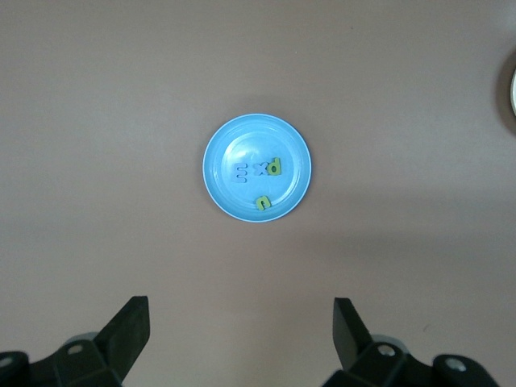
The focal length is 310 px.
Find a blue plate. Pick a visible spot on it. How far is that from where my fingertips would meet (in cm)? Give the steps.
Where the fingertips would meet: at (240, 315), depth ≈ 16.4 cm
Blue plate: at (235, 142), depth ≈ 58.3 cm
Forward = object depth − fingertip depth = 58.3 − 16.4 = 41.9 cm
Right of the fingertips ≈ -3.7 cm
Down from the fingertips ≈ -16.4 cm
Distance = √(forward² + right² + down²) = √(41.9² + (-3.7)² + (-16.4)²) = 45.1 cm
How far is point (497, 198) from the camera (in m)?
0.600
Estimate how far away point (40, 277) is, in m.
0.630
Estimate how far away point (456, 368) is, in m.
0.093
